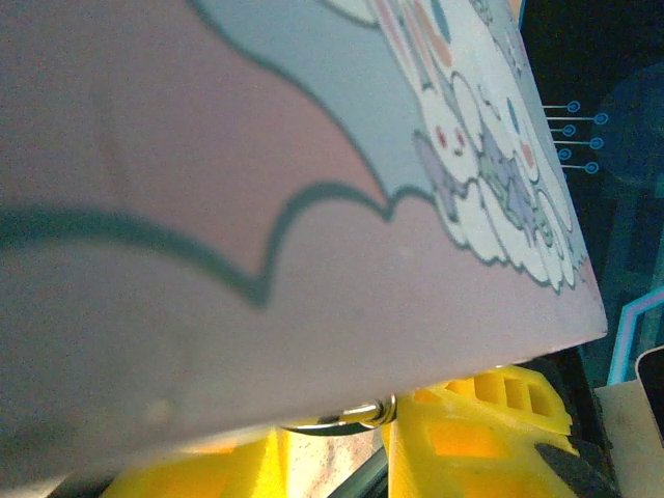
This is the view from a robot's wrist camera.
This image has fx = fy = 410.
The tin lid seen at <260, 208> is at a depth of 49 mm.
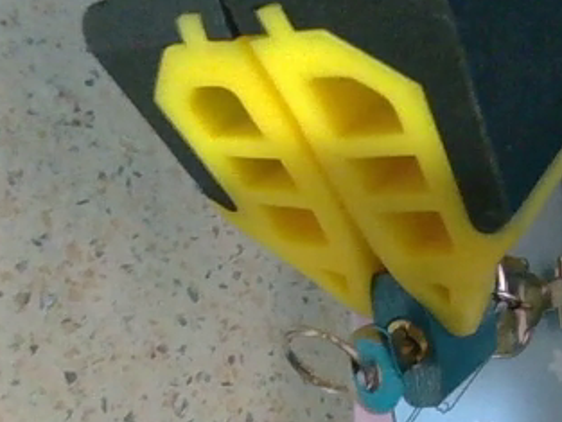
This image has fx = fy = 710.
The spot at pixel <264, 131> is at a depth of 93 mm.
